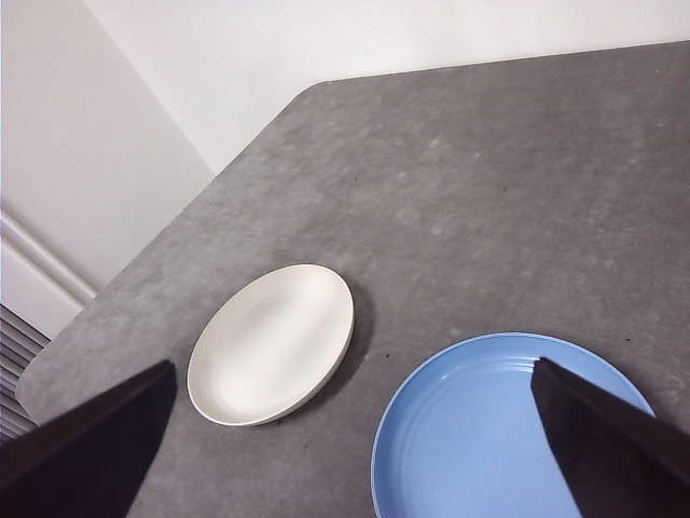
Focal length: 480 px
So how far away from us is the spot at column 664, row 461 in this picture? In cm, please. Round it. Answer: 8 centimeters
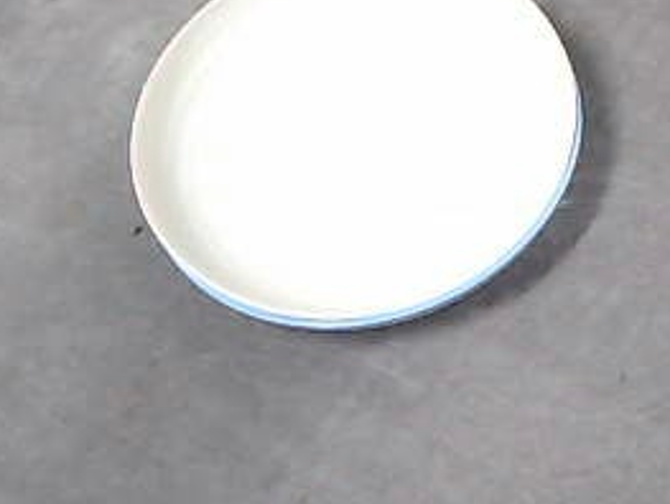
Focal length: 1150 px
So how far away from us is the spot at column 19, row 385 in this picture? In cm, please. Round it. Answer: 52 centimeters
